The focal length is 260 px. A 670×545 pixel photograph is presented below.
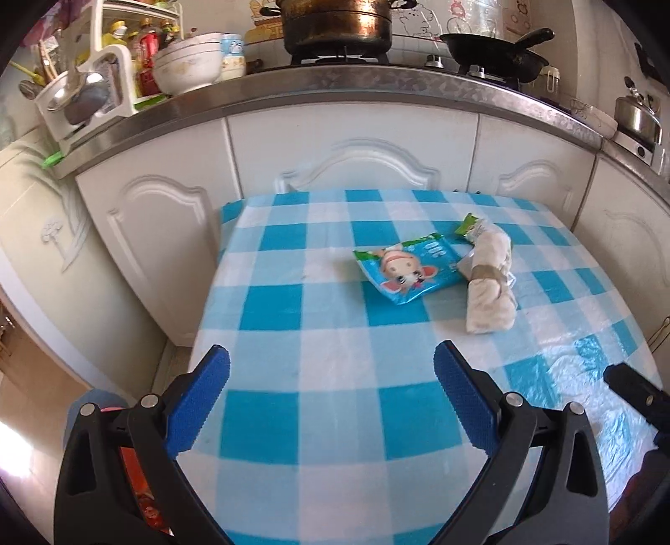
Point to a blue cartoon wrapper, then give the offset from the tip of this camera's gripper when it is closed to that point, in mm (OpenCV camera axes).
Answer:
[403,268], offset (72, -41, 115)

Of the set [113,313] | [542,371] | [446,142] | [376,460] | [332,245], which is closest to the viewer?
[376,460]

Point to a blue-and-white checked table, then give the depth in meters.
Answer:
(292,377), 0.181 meters

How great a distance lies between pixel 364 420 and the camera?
0.155m

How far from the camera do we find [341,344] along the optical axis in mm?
202

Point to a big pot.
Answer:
[336,25]

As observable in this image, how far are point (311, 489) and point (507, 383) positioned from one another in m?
0.170

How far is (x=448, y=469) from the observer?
12.1cm

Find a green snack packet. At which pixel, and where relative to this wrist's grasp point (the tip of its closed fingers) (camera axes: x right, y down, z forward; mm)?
(468,224), offset (182, -100, 171)

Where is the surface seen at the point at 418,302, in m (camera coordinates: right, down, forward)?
(0.082, 0.026, 0.232)

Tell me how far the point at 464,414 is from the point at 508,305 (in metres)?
0.148

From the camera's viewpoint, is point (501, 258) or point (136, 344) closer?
point (501, 258)

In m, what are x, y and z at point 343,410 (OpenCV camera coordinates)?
(0.008, 0.095, 0.161)

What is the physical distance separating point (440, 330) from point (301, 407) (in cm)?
13.2

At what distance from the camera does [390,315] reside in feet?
0.725

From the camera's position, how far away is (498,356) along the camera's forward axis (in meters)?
0.181

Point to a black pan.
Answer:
(498, 53)

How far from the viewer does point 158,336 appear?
75.1 centimetres

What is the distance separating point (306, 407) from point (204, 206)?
1.298ft

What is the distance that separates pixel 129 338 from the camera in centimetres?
59.9

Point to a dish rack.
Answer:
(128, 78)

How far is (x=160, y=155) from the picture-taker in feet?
1.108

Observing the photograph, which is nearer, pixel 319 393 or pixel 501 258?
pixel 319 393
